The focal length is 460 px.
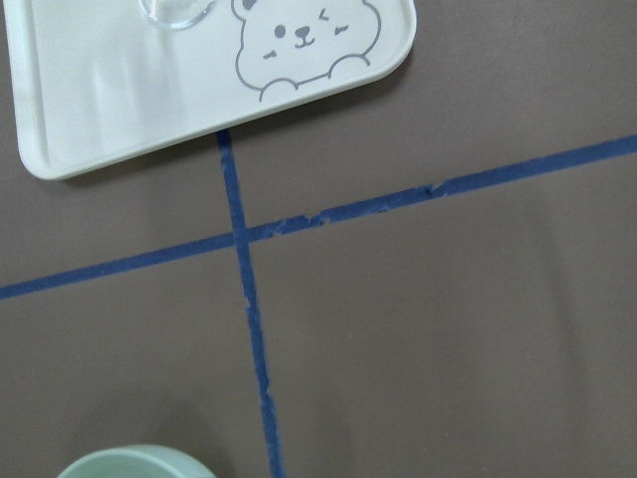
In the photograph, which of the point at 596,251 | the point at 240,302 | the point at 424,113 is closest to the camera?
the point at 596,251

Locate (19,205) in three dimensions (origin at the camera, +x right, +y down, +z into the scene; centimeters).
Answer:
(-24.3, -2.6, 37.1)

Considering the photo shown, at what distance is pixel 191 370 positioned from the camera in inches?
12.57

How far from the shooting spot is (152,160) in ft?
1.118

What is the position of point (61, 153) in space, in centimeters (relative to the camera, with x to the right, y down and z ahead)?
(-20.2, -6.6, 36.0)

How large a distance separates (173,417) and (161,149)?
192mm

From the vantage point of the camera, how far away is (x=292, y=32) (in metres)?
0.317

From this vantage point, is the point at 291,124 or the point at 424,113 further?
the point at 291,124

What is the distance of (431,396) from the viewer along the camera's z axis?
0.277 meters

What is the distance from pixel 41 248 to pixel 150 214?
0.102 meters

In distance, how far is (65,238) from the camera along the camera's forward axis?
35.7 centimetres

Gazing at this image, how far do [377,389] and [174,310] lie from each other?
15.1 centimetres

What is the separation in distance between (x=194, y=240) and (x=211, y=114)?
9.1 centimetres

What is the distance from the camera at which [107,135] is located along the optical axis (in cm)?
35.0

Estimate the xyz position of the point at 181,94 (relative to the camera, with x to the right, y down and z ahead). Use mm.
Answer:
(-101, -105, 336)

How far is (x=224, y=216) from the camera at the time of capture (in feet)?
1.056

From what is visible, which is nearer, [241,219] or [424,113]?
[424,113]

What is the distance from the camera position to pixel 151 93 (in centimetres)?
34.3

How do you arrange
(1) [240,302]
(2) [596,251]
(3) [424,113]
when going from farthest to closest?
(1) [240,302] → (3) [424,113] → (2) [596,251]

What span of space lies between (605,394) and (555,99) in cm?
17.0

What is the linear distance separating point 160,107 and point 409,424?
0.278 meters

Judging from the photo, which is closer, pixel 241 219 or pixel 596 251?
pixel 596 251

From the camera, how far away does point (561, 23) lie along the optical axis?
27.3 cm
